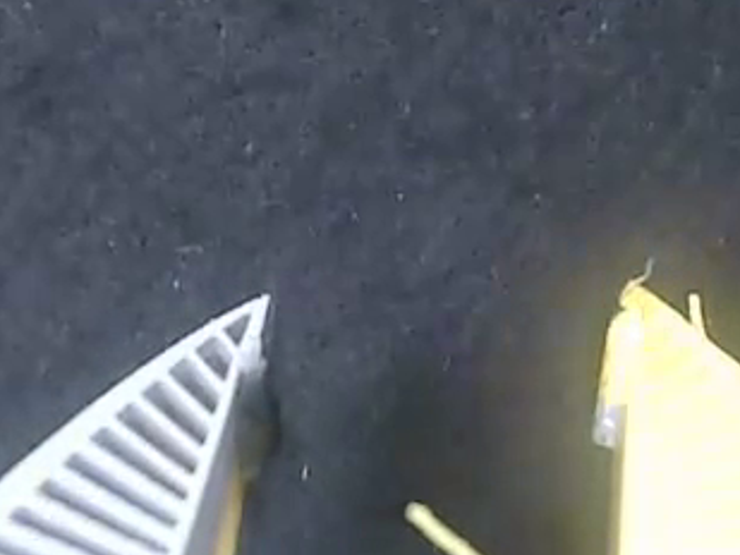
### How far is the spot at 698,96 from me, looking through this camera (cm)? Leave out the unit.
17.1

### Where along the depth axis is the spot at 453,199, counting from the camera (cm)? Leave out the unit.
16.5

### Camera-to-spot at 614,82 range (cm)? Leave out the unit.
17.0

### For the log: distance between the spot at 573,20 and the spot at 425,113 (cm)? Leave out the unit.
2.9

### Taking depth into account, what's the distance between the spot at 698,96 and the spot at 734,264 (cm)? Leave out the unit.
2.7

